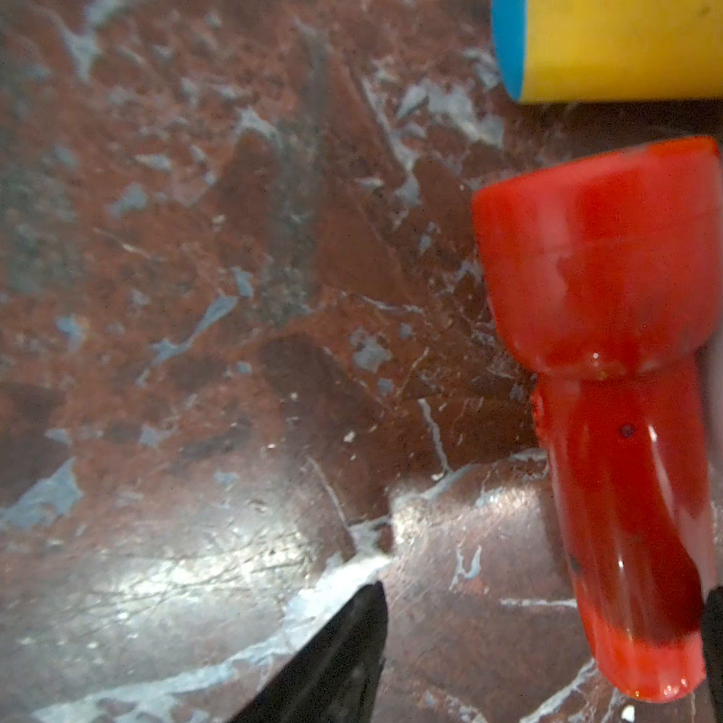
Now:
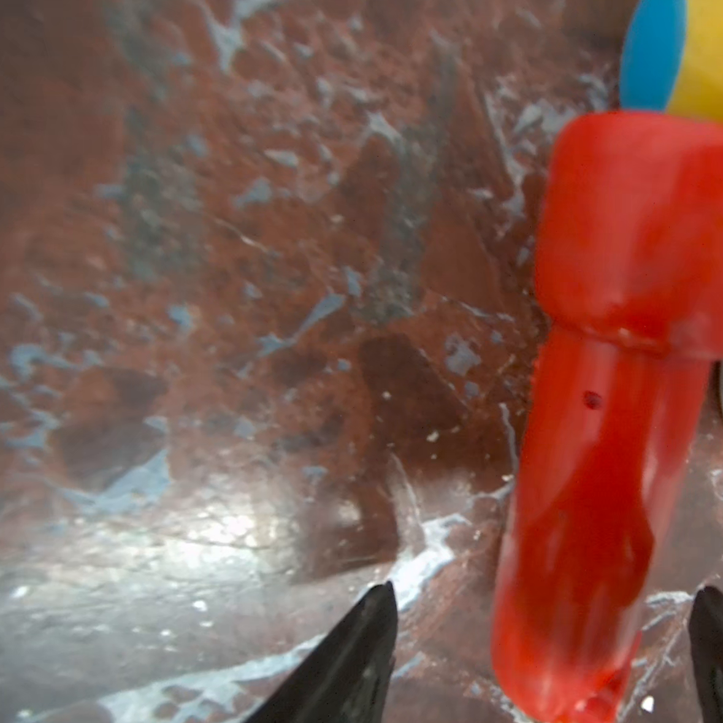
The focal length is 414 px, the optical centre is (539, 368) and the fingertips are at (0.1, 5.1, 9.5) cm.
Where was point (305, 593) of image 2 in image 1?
[232, 603]
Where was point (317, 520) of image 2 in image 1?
[235, 528]
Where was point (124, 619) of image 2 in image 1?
[49, 632]
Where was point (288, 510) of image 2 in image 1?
[203, 518]
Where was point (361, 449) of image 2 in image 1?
[274, 453]
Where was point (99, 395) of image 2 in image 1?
out of view
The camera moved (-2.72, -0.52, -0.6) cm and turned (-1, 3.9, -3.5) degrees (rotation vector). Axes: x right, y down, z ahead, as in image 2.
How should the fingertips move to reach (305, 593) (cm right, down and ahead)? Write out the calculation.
In image 1: (232, 603)
Lens distortion: small
Corrected for the turn = (232, 603) rotated by (1, -3.9, 3.5) degrees = (175, 586)
Parallax in x = 175 - 305 = -130 px
Pixels from centre = 175 - 539 = -364 px
Depth = (focal length · move right - pixels from centre · move ahead) / parallax = (414 · (-2.72) - (-364) · (-0.6)) / (-130) = (-1126.08 - 218.4) / (-130) = -1344.48 / (-130) = 10.3 cm
Right of the camera ≈ -5.8 cm
Down from the camera ≈ 5.2 cm
From the fingertips = (right, down, depth) - fingertips = (-5.8, 5.2, 10.3) - (0.1, 5.1, 9.5) = (-5.9, 0.1, 0.8) cm
Between the fingers? no
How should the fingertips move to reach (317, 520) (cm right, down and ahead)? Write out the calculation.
In image 1: (235, 528)
Lens distortion: small
Corrected for the turn = (235, 528) rotated by (1, -3.9, 3.5) degrees = (182, 508)
Parallax in x = 182 - 317 = -135 px
Pixels from centre = 182 - 539 = -357 px
Depth = (focal length · move right - pixels from centre · move ahead) / parallax = (414 · (-2.72) - (-357) · (-0.6)) / (-135) = (-1126.08 - 214.2) / (-135) = -1340.28 / (-135) = 9.9 cm
Right of the camera ≈ -5.3 cm
Down from the camera ≈ 3.4 cm
From the fingertips = (right, down, depth) - fingertips = (-5.3, 3.4, 9.9) - (0.1, 5.1, 9.5) = (-5.4, -1.7, 0.4) cm
Between the fingers? no
